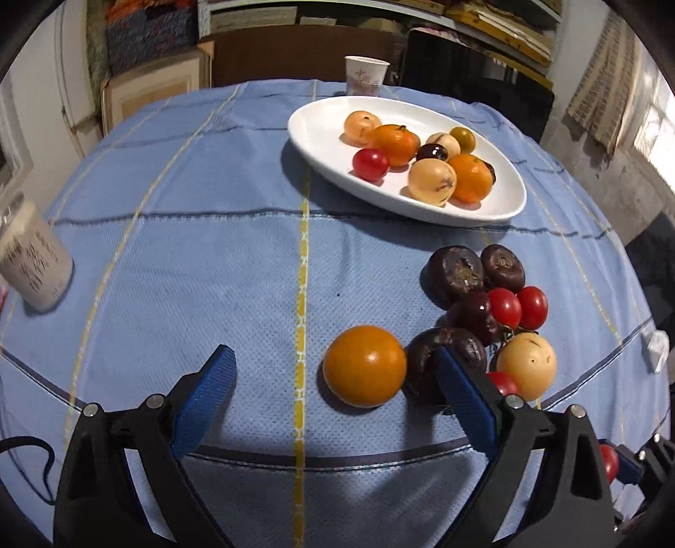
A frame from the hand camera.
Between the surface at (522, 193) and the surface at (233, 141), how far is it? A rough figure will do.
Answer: 0.32 m
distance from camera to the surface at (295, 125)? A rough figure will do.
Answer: 0.21 m
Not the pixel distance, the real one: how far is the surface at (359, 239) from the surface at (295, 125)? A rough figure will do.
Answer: 0.13 m
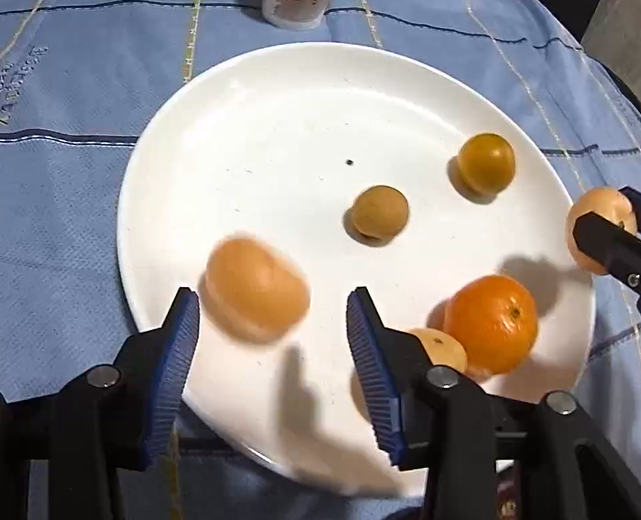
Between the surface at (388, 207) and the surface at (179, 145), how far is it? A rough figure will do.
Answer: 0.11 m
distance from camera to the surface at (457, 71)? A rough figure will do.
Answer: 0.32 m
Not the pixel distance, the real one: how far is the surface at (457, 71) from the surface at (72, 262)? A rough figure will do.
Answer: 0.33 m
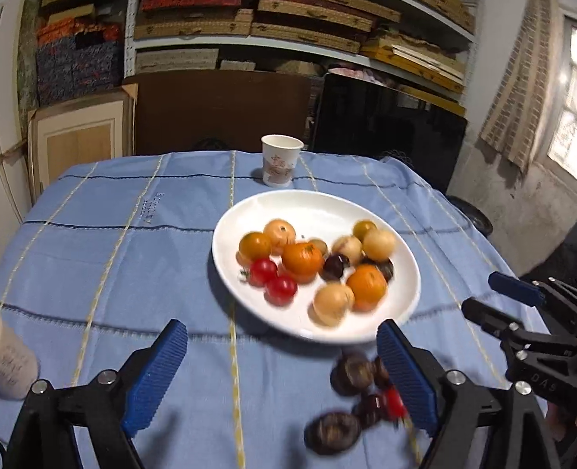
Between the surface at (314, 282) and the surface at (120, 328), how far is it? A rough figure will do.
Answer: 0.22 m
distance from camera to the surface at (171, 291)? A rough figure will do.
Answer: 0.26 m
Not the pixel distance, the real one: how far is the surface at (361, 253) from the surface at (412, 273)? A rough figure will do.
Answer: 0.07 m
